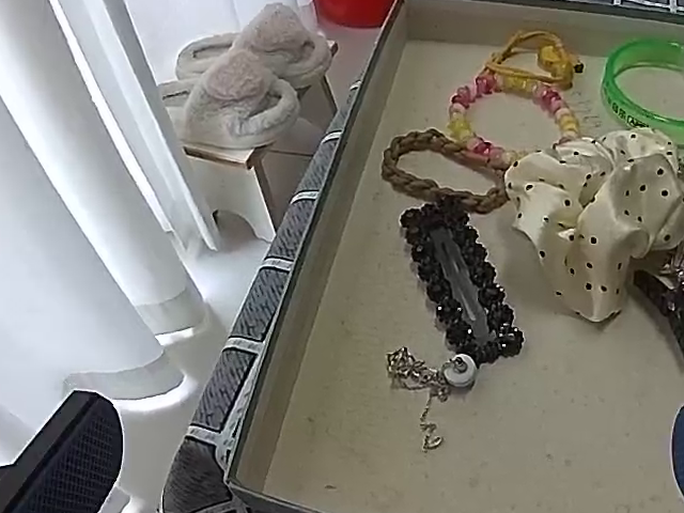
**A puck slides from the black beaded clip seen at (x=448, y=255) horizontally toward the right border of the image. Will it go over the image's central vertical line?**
no

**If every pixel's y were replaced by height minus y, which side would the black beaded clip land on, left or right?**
right

